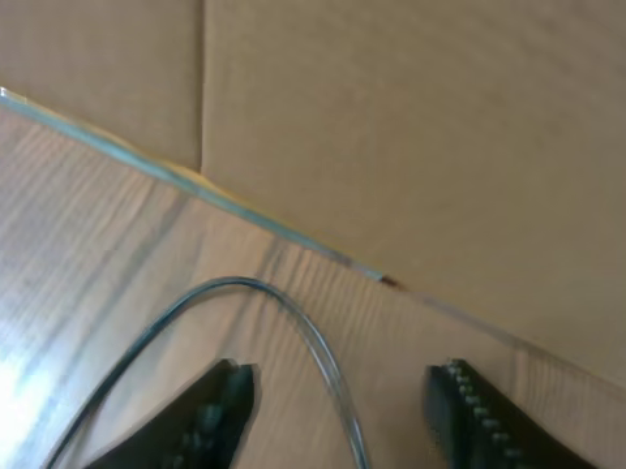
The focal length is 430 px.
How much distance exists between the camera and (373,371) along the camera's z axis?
10.80 inches

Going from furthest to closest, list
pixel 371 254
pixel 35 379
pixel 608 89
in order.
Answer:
pixel 371 254 → pixel 35 379 → pixel 608 89

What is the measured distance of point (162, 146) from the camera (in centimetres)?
27.2

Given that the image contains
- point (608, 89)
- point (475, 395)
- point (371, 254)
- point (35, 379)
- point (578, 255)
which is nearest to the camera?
point (475, 395)

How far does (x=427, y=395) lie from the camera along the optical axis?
27.4cm

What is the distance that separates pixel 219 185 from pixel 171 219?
0.123ft

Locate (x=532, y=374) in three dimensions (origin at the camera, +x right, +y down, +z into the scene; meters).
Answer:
(0.164, 0.105, 0.303)

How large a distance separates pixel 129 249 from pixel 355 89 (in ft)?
0.567

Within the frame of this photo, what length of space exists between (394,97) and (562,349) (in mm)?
243

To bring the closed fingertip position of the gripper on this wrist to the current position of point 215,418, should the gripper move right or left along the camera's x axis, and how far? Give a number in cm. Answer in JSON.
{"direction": "left", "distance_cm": 2.2}

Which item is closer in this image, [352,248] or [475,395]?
[475,395]

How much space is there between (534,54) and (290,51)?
9.1 centimetres

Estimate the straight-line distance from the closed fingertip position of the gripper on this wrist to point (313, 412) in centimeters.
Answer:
17.7

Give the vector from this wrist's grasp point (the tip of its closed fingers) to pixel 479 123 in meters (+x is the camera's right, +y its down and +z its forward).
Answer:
(0.060, -0.078, 0.068)

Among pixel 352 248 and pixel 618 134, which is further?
pixel 352 248

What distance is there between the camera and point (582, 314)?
249 millimetres

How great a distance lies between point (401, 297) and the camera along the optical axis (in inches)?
11.79

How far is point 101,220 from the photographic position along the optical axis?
10.57 inches

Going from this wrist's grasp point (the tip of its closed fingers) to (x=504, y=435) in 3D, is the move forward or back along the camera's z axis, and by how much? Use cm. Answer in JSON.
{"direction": "back", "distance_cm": 3.2}

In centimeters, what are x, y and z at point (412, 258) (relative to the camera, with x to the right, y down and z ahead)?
(6.5, 1.6, 27.2)

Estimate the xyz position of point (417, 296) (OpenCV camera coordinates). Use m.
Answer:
(0.077, 0.045, 0.303)

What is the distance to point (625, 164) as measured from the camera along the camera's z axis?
149 millimetres

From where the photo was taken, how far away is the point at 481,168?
182 mm

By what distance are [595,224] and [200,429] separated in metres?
0.188

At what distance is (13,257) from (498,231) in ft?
0.878

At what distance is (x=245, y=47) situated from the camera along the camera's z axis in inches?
7.04

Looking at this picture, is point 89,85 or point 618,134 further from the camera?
point 89,85
